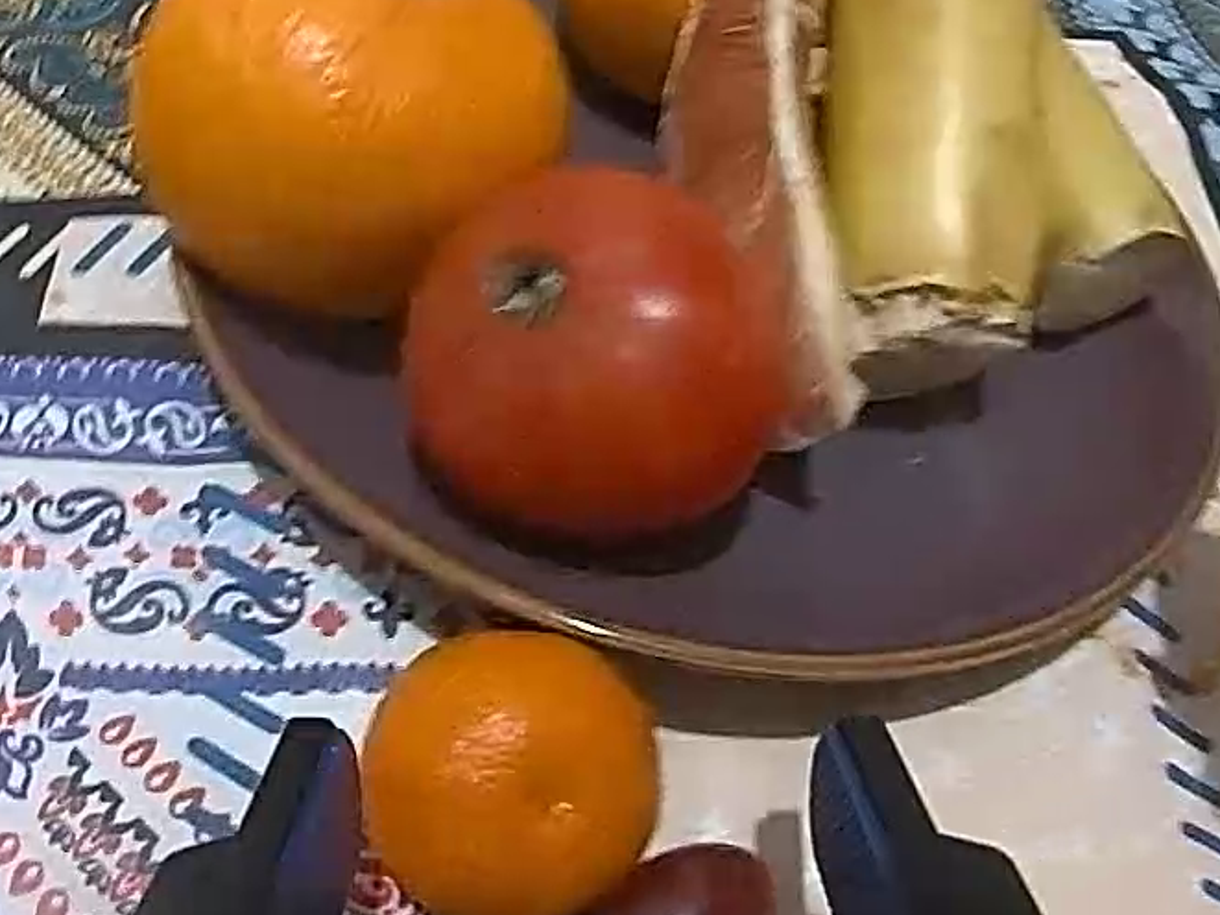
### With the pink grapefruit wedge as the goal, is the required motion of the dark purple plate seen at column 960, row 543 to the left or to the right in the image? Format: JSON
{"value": "left"}

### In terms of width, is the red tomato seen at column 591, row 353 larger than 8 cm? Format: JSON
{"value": false}

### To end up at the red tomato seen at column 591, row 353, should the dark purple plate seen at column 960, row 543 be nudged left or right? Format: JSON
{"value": "left"}

